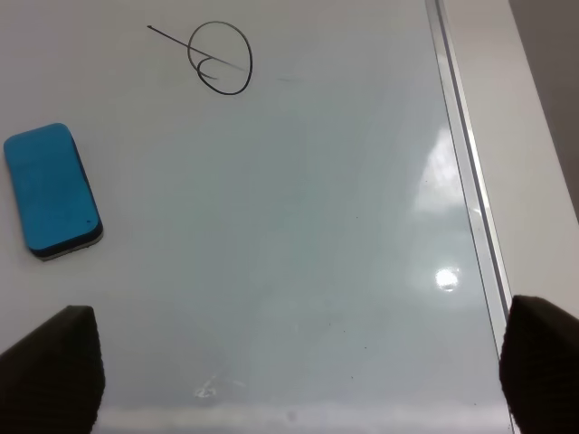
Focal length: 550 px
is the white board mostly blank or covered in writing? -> mostly blank
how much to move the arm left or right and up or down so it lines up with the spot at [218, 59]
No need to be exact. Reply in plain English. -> 6 centimetres left and 1 centimetre up to line up with the spot at [218, 59].
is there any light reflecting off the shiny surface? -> Yes, there are bright reflections on the right side of it.
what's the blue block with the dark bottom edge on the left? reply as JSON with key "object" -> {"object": "whiteboard eraser"}
